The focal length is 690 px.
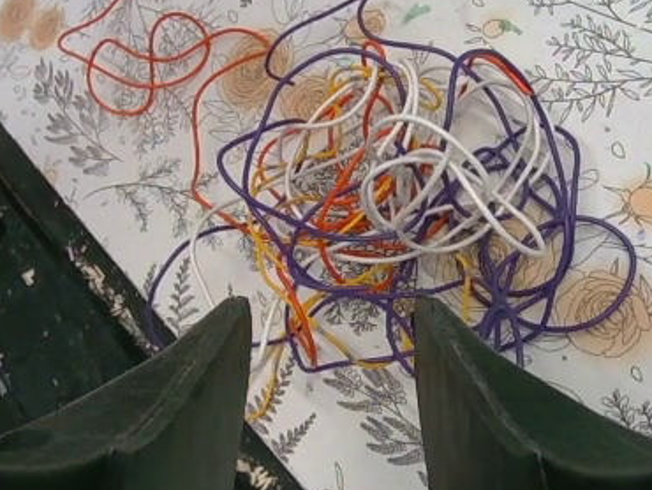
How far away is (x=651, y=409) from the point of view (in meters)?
0.20

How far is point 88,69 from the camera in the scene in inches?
15.04

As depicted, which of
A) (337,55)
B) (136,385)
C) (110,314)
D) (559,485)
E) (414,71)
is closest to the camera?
(559,485)

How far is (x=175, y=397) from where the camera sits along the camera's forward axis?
0.09 meters

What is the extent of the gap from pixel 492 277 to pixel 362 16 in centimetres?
13.1

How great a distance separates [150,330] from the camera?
1.074 feet

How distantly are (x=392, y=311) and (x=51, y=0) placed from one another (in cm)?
31.4

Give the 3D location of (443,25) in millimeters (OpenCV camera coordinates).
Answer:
(46, -87, 270)

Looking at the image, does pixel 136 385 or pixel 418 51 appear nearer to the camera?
pixel 136 385

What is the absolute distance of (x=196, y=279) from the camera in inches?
11.98

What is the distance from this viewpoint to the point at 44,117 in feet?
1.29

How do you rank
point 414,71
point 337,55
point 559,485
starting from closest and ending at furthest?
point 559,485, point 414,71, point 337,55

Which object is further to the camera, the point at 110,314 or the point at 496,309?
the point at 110,314

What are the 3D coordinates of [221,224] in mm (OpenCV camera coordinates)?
(-46, -9, 304)

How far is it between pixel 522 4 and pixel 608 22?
0.110 feet

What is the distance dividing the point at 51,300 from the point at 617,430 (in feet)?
1.08

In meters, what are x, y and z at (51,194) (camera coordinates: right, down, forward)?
(-0.150, -0.028, 0.380)

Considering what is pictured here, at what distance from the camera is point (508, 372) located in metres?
0.10

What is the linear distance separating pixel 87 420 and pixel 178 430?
0.036ft

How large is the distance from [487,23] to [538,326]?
118 millimetres

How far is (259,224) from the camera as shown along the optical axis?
0.954 feet

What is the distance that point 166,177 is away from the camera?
0.33 metres

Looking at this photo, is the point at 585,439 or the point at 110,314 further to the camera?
the point at 110,314
